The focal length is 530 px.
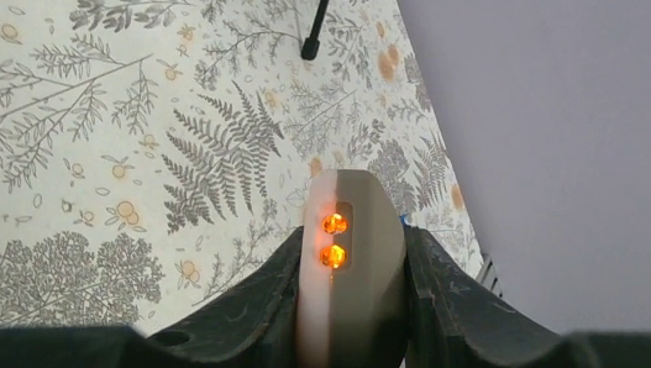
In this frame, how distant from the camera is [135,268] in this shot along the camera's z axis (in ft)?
1.119

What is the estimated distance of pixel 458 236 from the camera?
2.552 feet

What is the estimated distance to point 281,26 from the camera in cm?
51.6

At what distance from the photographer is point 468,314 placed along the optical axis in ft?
0.275

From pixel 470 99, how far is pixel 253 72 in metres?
0.423

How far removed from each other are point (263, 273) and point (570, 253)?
2.614 ft

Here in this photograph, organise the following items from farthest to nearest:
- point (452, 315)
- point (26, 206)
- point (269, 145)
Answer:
point (269, 145), point (26, 206), point (452, 315)

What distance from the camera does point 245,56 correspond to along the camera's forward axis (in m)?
0.465

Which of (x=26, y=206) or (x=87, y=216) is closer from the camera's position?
(x=26, y=206)

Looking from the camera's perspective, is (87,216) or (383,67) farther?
(383,67)

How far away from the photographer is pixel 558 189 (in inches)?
30.26

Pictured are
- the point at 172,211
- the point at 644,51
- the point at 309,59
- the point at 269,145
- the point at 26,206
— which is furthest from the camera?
the point at 644,51

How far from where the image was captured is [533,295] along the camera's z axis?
2.795 feet

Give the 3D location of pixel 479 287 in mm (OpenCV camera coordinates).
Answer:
(29, 19, 97)

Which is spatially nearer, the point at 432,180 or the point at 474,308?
the point at 474,308

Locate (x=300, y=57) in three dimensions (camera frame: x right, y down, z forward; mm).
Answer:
(-23, -127, 535)

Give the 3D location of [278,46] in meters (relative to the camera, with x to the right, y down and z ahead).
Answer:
(-0.043, -0.131, 0.508)

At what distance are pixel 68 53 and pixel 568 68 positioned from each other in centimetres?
62.2

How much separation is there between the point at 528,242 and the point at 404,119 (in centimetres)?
30.6

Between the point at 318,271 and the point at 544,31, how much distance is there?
0.709 metres

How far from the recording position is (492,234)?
2.774ft

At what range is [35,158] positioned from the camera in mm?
305

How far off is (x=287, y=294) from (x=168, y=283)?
281mm
